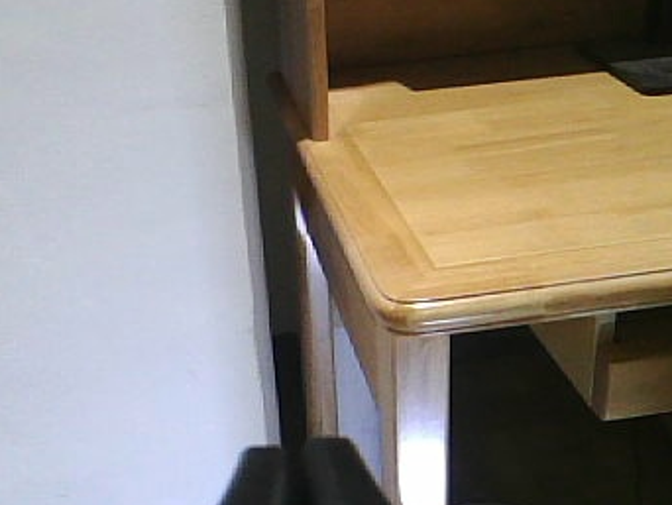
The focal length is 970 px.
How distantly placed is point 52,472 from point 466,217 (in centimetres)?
48.4

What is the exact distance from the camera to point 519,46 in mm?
1050

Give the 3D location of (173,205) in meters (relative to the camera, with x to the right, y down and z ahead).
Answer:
(-0.138, -0.040, 0.825)

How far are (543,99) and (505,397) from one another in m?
0.889

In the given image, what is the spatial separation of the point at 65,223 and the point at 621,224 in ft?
1.459

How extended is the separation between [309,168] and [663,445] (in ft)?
3.331

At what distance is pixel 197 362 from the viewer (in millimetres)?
891

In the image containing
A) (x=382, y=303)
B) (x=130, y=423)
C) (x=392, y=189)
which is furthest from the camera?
(x=130, y=423)

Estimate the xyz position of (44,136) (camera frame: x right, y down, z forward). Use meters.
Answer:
(-0.235, -0.094, 0.780)

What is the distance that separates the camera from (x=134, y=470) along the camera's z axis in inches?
36.46

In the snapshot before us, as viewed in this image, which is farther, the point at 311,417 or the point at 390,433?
the point at 311,417

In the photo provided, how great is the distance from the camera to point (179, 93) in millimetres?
786

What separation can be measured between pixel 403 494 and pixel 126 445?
1.159 feet

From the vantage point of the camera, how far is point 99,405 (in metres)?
0.890

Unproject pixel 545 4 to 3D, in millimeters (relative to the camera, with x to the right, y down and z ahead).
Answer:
(218, -259, 1038)

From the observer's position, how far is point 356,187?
0.734m

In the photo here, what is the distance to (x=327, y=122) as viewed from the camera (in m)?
0.834

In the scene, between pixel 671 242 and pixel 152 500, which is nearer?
pixel 671 242

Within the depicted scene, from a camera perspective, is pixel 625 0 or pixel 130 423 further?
pixel 625 0

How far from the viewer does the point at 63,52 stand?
0.755m

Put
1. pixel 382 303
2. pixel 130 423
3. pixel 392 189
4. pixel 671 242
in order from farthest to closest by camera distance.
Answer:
1. pixel 130 423
2. pixel 392 189
3. pixel 671 242
4. pixel 382 303

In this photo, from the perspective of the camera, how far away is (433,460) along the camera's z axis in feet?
2.130

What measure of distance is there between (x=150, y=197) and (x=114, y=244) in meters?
0.053
